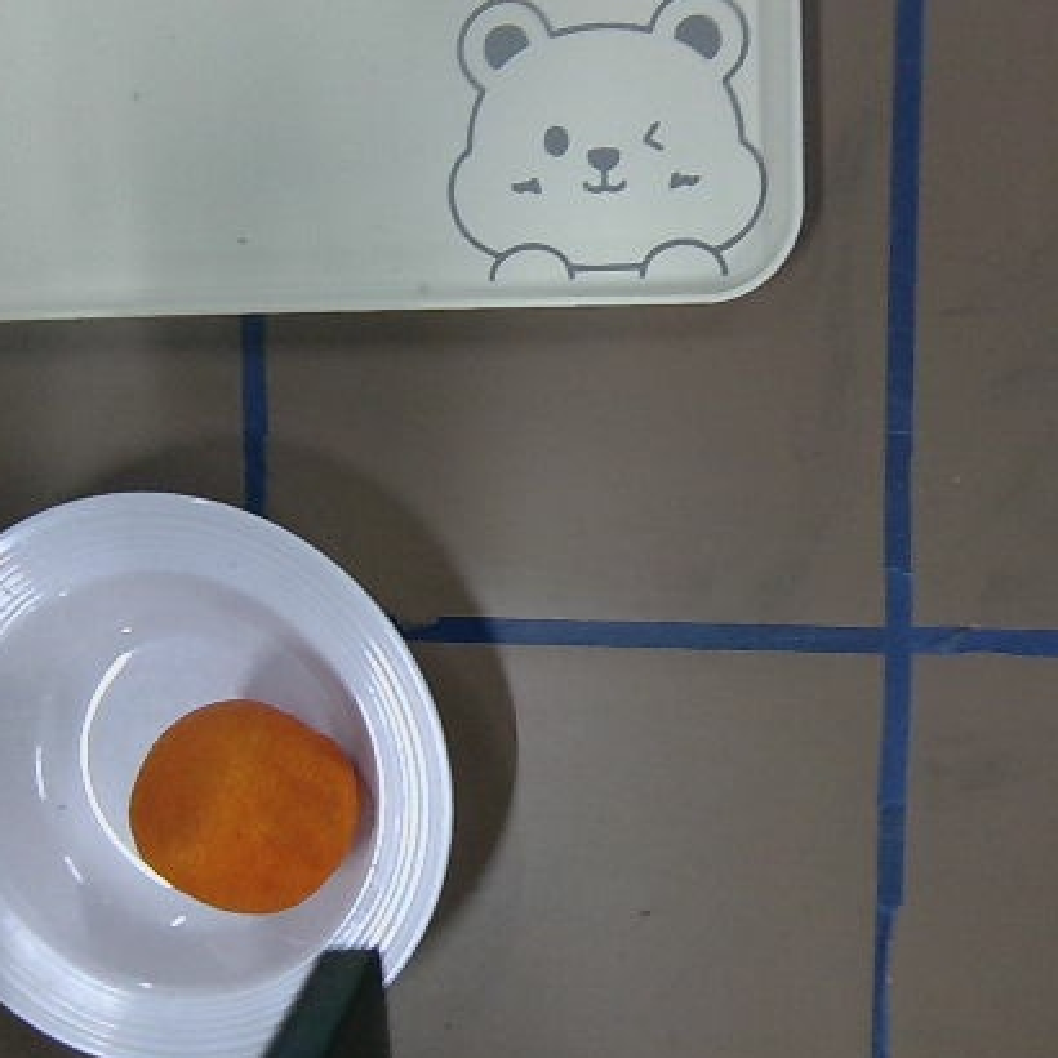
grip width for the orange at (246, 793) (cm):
7.9
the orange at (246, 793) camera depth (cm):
43.8
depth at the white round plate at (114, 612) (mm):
457
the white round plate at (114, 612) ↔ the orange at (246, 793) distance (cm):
8.8
